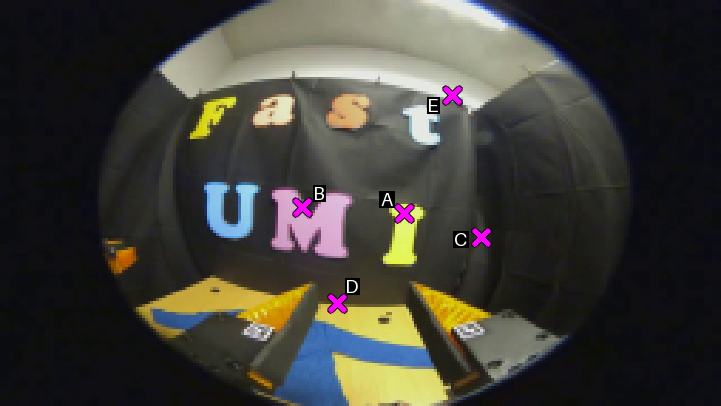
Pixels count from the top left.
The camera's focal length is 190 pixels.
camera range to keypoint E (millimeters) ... 846
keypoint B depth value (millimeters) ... 746
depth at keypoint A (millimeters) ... 794
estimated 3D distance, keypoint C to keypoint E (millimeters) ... 995
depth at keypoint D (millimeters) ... 790
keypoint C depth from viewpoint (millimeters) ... 779
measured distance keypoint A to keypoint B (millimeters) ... 449
